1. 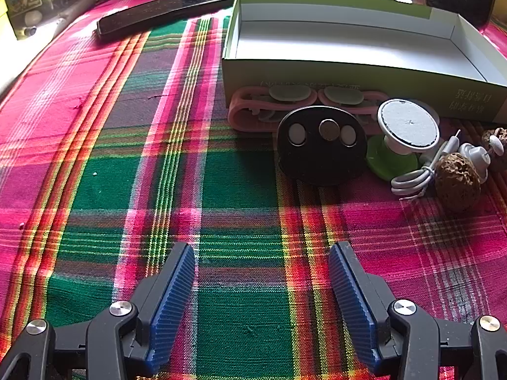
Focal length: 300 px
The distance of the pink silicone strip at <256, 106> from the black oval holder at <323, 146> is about 1.7 inches.
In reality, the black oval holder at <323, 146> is 1.8 inches wide.
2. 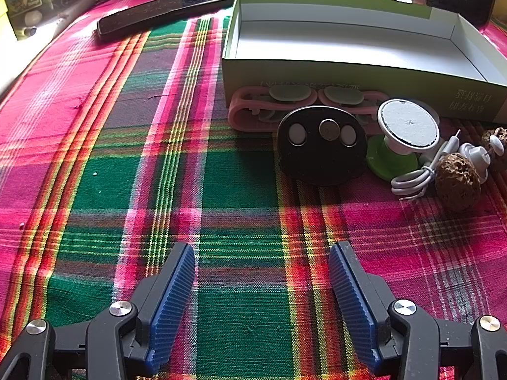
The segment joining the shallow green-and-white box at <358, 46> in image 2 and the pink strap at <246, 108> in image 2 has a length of 5.7 inches.
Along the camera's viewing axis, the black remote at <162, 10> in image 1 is 11.4 inches out.
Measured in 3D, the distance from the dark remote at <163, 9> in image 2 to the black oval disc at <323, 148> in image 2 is 10.3 inches.
